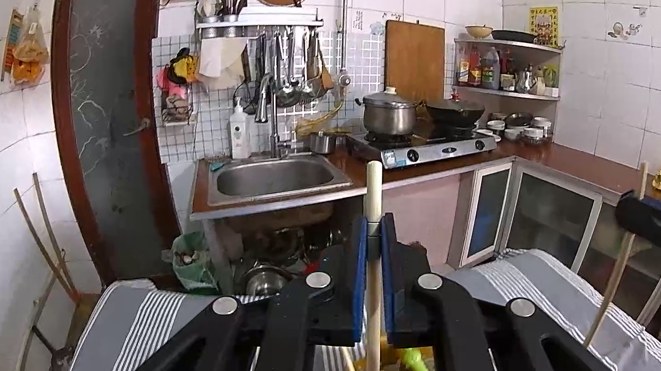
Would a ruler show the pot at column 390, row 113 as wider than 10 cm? yep
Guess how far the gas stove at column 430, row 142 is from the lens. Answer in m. 1.330 m or so.
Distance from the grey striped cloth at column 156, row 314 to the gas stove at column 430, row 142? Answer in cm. Approximately 120.7 cm.
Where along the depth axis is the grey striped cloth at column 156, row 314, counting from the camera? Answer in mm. It's 376 mm away.
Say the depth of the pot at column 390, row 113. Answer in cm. The pot at column 390, row 113 sits about 126.7 cm away.
